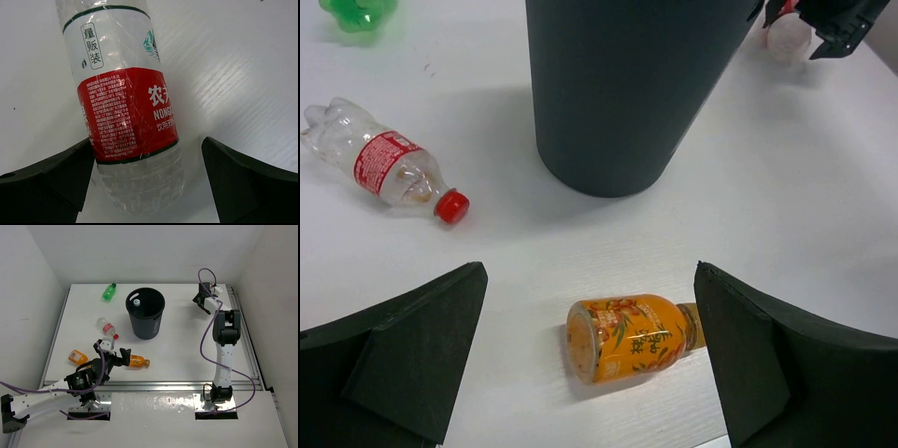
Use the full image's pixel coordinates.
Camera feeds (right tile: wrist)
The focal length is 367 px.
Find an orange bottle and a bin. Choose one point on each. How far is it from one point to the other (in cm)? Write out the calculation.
Orange bottle: pixel (627, 338), depth ~ 26.5 cm
Bin: pixel (627, 93), depth ~ 26.6 cm
Difference in the image plane ~ 17.8 cm
Depth difference = 26.6 - 26.5 = 0.1 cm
Distance = sqrt(difference in the image plane**2 + depth difference**2) = sqrt(17.8**2 + 0.1**2) = 17.8 cm
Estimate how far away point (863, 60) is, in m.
0.605
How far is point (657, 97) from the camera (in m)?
0.269
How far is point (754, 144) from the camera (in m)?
0.470
